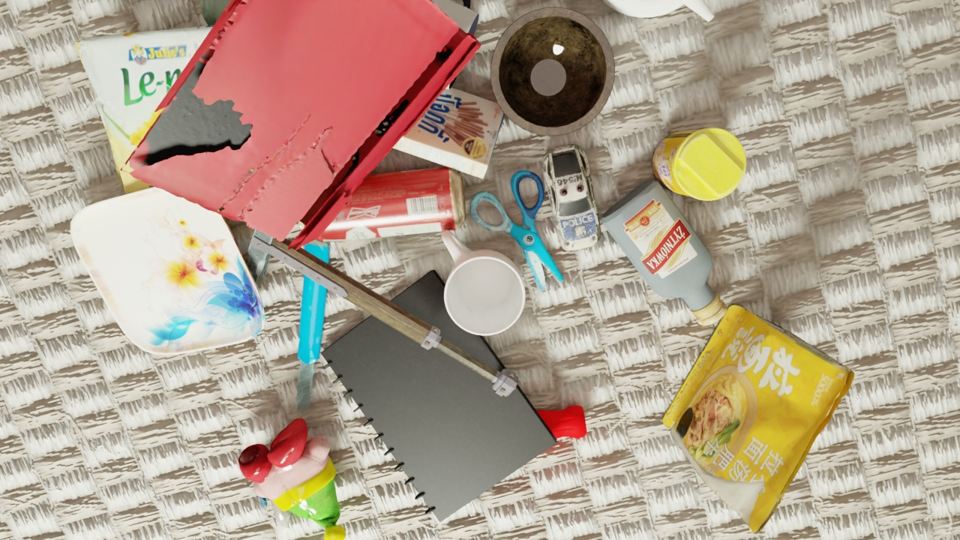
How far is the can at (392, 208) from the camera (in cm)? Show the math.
Edge pixels: (320, 235), (464, 221)
Real span ≈ 15.1 cm
Apparent span = sqrt((464 - 320)^2 + (235 - 221)^2) = 145 px
Focal length ≈ 690 px
Depth = focal length * real span / apparent span = 690 * 15.1 / 145 = 71.9 cm
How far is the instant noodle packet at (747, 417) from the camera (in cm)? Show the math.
Edge pixels: (797, 337), (707, 484)
Real span ≈ 16.9 cm
Apparent span = sqrt((797 - 707)^2 + (484 - 337)^2) = 172 px
Depth = focal length * real span / apparent span = 690 * 16.9 / 172 = 67.8 cm
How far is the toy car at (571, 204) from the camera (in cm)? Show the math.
Edge pixels: (561, 147), (581, 249)
Real span ≈ 11.0 cm
Apparent span = sqrt((581 - 561)^2 + (249 - 147)^2) = 104 px
Depth = focal length * real span / apparent span = 690 * 11.0 / 104 = 73.0 cm
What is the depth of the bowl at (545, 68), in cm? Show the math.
Edge pixels: (552, 7), (552, 135)
Real span ≈ 13.0 cm
Apparent span = 135 - 7 = 128 px
Depth = focal length * real span / apparent span = 690 * 13.0 / 128 = 70.1 cm
